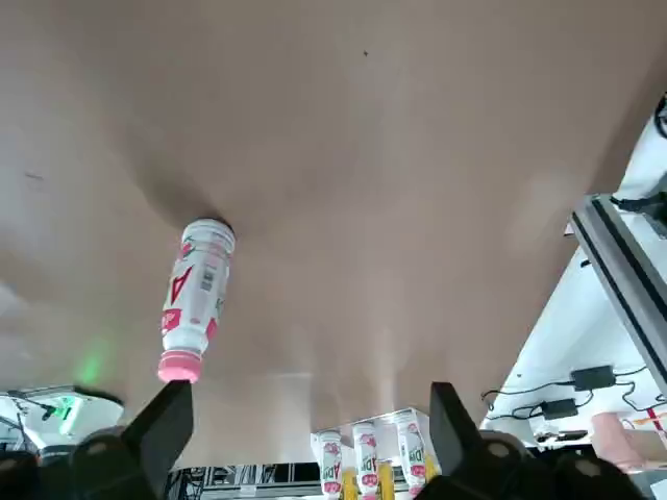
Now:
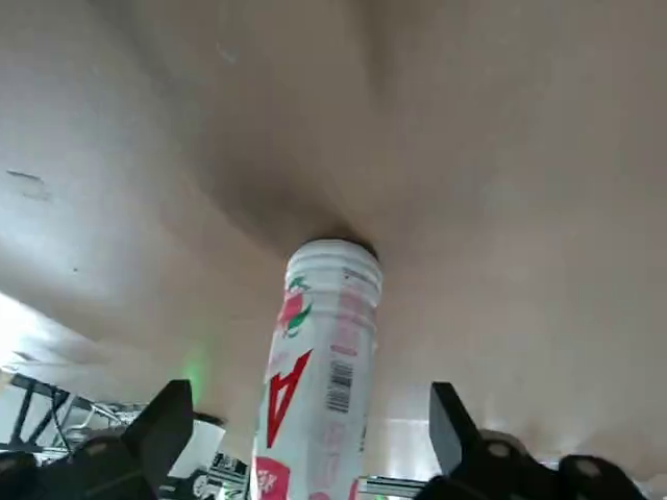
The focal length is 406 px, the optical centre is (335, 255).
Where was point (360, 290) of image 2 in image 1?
[220, 242]
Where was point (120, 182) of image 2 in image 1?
[92, 183]
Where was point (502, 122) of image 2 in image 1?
[275, 164]
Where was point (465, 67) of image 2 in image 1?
[255, 143]
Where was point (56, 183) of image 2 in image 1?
[51, 182]
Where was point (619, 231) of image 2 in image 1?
[339, 216]
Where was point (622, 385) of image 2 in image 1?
[389, 321]
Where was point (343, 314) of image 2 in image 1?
[211, 251]
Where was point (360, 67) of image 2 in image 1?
[215, 140]
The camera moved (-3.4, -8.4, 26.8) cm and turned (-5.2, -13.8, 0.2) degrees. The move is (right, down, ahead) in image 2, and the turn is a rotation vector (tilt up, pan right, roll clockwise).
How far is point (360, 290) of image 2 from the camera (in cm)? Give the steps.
In image 1: (220, 242)
Lens distortion: small
With the camera's turn undone = (220, 242) rotated by (5.2, 13.8, -0.2) degrees = (320, 206)
Parallax in y = 206 - 290 = -84 px
Pixels from centre = 206 - 255 = -49 px
Depth = (focal length * move down - pixels from centre * move ahead) / parallax = (406 * (-8.4) - (-49) * 26.8) / (-84) = (-3410.4 - (-1313.2)) / (-84) = -2097.2 / (-84) = 25.0 cm
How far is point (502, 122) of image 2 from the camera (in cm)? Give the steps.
In image 1: (275, 164)
Lens distortion: small
With the camera's turn undone = (275, 164) rotated by (5.2, 13.8, -0.2) degrees = (373, 125)
Parallax in x = 373 - 502 = -129 px
Pixels from centre = 373 - 335 = 38 px
Depth = (focal length * move right - pixels from centre * move ahead) / parallax = (406 * (-3.4) - 38 * 26.8) / (-129) = (-1380.4 - 1018.4) / (-129) = -2398.8 / (-129) = 18.6 cm
